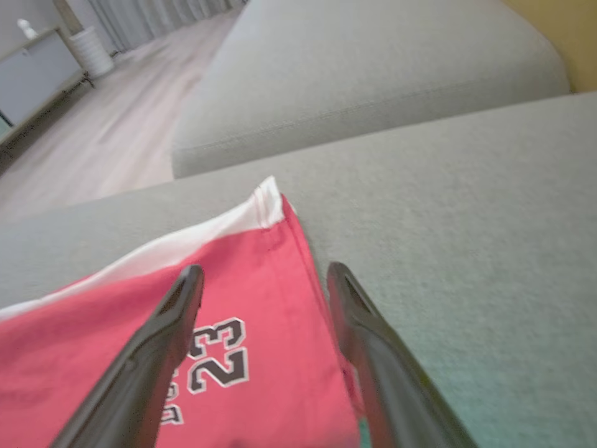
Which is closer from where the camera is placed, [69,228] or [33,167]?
[69,228]

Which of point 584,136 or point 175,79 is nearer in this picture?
point 584,136

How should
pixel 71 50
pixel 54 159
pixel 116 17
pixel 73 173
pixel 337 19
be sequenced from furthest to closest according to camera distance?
pixel 116 17
pixel 71 50
pixel 54 159
pixel 73 173
pixel 337 19

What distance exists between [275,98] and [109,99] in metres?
2.249

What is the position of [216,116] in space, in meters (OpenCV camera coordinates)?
(-0.126, -0.163, 0.465)

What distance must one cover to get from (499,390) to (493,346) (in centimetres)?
1.8

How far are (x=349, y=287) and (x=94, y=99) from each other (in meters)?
2.832

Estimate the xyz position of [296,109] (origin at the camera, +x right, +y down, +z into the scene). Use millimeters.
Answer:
(-4, -152, 425)

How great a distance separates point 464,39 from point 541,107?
200 millimetres

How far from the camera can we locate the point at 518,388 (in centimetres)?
12.2

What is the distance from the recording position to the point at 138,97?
6.281 feet

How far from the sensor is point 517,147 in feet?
0.743

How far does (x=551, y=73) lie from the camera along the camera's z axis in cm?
39.2

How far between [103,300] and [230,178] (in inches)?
6.35

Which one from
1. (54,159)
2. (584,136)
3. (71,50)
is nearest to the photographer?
(584,136)

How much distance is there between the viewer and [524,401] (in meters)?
0.119

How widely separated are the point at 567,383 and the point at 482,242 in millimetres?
73

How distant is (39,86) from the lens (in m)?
1.983

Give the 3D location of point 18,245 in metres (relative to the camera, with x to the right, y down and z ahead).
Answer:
(-0.317, 0.023, 0.306)

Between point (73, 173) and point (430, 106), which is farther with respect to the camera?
point (73, 173)

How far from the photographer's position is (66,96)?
259.0cm

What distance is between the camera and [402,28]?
46.8cm

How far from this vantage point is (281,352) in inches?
5.43
